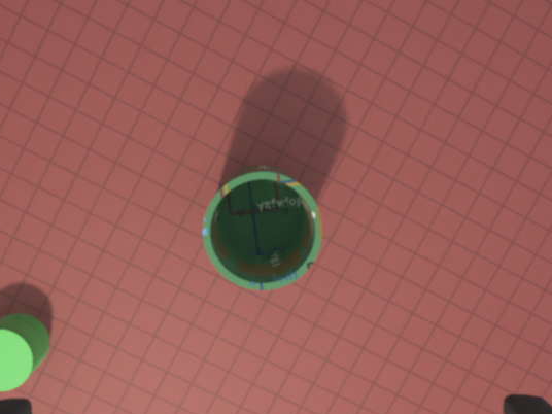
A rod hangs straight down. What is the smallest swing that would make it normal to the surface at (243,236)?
approximately 0°
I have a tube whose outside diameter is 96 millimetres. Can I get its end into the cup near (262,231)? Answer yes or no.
no
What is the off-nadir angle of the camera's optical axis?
approximately 9°
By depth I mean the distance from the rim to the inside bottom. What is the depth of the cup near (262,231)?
approximately 48 millimetres
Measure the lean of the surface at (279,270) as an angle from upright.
approximately 1°
